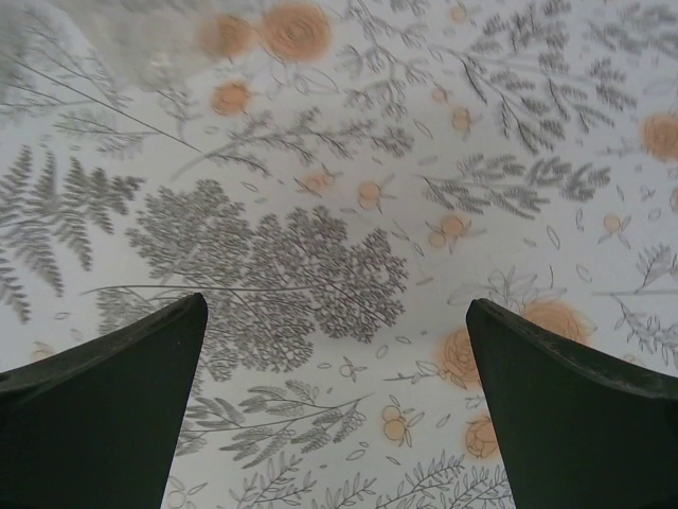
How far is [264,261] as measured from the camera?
0.701 feet

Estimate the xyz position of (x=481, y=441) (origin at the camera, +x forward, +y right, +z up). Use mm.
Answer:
(204, 69, -93)

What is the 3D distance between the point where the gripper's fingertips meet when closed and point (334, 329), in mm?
63

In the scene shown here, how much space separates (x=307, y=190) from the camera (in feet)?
0.727

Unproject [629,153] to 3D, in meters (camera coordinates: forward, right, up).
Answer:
(0.236, 0.165, 0.057)

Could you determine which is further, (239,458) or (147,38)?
(147,38)

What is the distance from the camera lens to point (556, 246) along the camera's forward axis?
0.734 ft

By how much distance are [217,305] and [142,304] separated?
3.7 cm

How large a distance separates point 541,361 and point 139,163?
210mm

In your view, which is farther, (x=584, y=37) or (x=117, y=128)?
(x=584, y=37)

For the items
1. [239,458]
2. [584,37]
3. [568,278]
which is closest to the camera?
[239,458]

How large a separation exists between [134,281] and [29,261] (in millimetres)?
54

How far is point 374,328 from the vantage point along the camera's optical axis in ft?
0.691

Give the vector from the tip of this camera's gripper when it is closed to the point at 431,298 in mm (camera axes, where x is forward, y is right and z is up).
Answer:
(66, 48, -4)

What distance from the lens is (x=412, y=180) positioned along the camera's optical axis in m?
0.226

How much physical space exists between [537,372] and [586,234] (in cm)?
16.0

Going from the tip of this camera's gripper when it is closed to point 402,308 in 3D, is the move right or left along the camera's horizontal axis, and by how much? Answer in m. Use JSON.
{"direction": "right", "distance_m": 0.033}

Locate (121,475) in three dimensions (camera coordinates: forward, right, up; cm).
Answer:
(9.3, -4.9, -5.0)

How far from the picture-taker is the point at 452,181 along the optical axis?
0.227 meters

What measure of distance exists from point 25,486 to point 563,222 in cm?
24.1

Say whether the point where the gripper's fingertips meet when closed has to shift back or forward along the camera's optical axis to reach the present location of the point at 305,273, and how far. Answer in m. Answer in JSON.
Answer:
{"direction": "forward", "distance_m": 0.065}

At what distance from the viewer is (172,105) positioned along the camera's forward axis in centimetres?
22.6

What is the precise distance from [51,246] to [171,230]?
0.060 metres

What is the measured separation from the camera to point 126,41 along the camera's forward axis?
0.758 ft

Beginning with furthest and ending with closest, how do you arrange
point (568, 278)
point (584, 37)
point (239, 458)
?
point (584, 37)
point (568, 278)
point (239, 458)

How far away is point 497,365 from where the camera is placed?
4.81 inches
